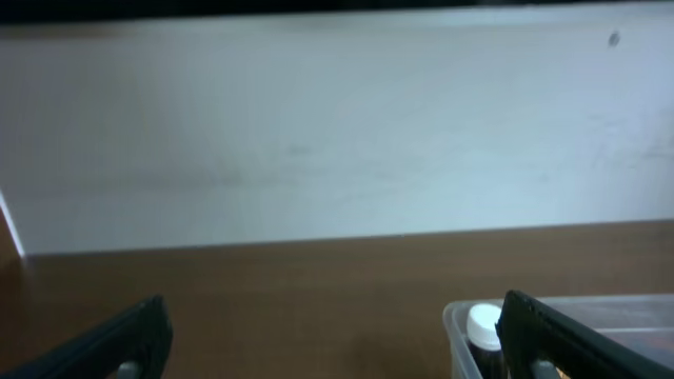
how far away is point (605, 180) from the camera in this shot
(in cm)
approximately 64.4 cm
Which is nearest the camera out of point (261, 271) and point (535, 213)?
point (261, 271)
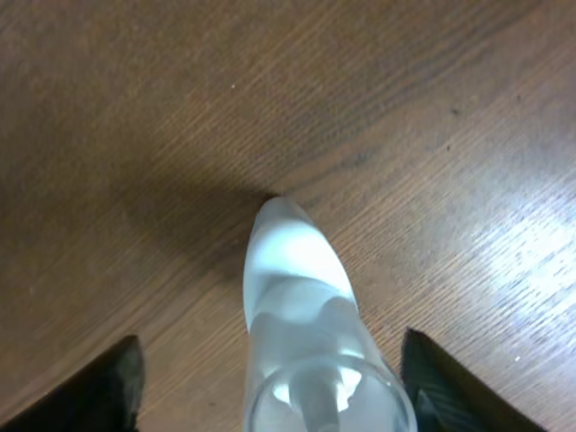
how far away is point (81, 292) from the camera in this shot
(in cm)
approximately 20.3 cm
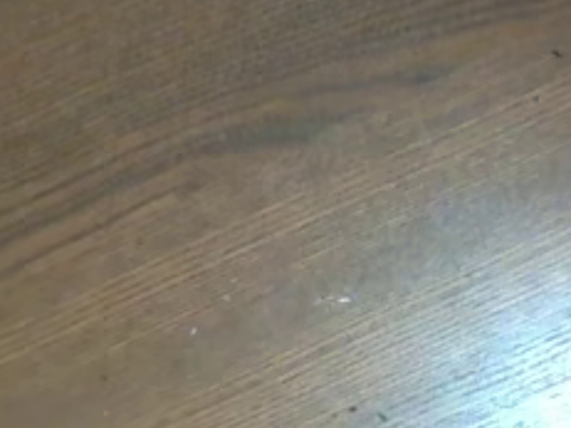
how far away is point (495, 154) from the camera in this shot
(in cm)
approximately 30.3 cm
